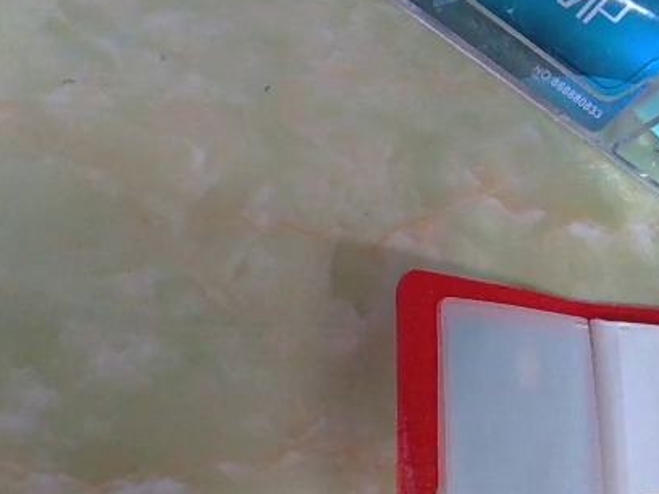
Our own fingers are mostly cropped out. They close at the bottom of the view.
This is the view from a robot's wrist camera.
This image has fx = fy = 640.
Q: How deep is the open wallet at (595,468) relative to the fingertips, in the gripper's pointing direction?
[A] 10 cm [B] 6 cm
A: [B] 6 cm
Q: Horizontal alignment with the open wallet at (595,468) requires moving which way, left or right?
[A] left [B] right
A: [B] right
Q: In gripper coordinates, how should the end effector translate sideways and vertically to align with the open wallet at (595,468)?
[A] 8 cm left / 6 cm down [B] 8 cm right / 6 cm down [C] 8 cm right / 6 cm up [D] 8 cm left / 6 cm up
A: [B] 8 cm right / 6 cm down
